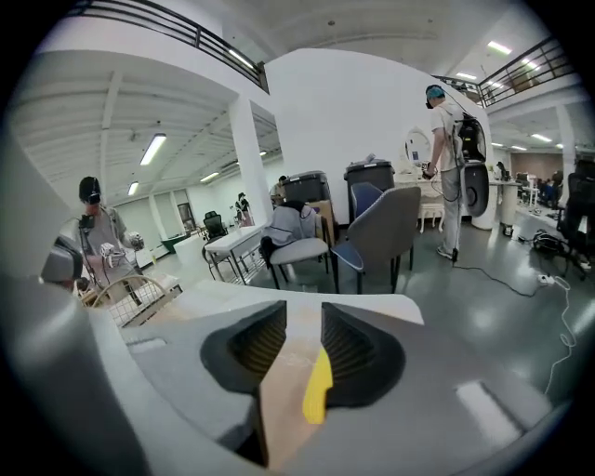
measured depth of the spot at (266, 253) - 1.0 metres
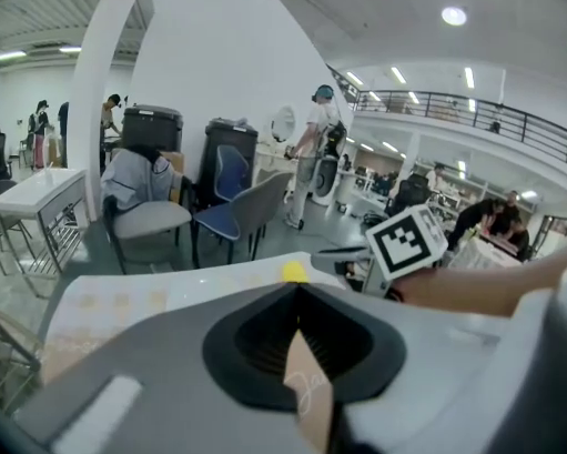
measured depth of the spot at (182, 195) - 1.0 metres
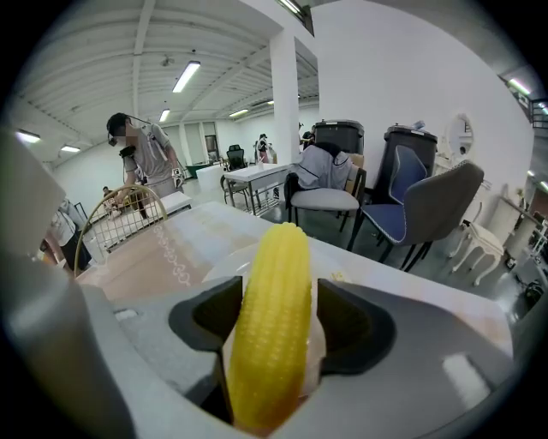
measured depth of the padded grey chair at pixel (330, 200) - 0.8 metres
